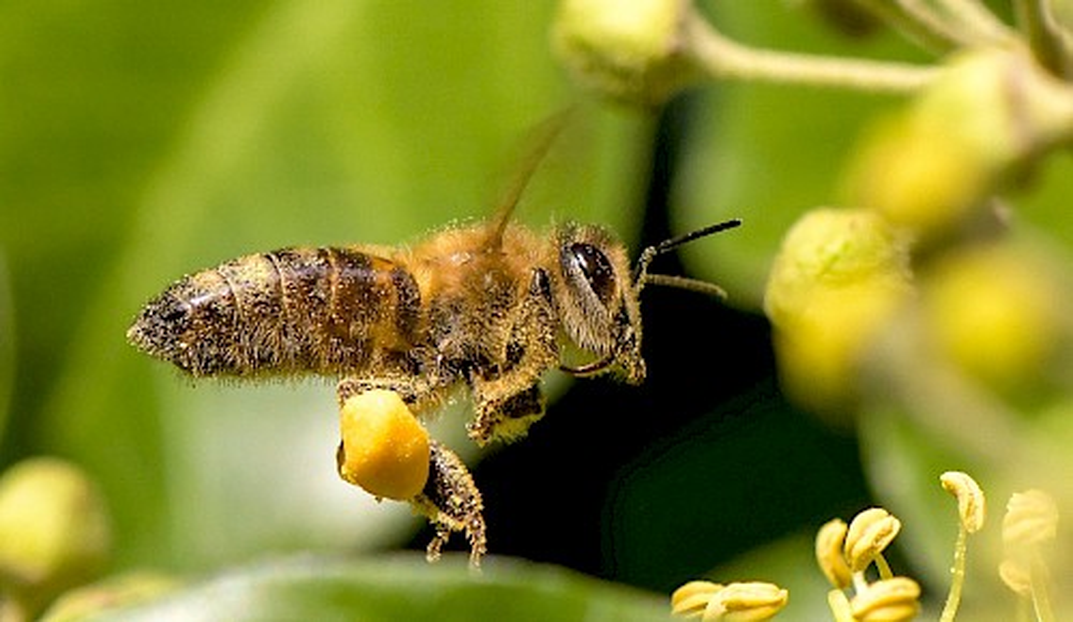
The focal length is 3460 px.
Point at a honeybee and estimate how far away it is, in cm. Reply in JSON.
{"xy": [423, 329], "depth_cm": 8.7}
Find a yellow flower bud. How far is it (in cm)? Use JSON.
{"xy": [833, 299], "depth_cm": 9.0}
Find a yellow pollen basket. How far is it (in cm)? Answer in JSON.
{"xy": [383, 447], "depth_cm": 8.3}
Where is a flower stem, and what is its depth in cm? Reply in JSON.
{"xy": [795, 65], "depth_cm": 9.2}
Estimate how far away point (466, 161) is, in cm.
10.8
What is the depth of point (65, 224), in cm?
10.8
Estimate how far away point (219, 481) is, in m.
0.10
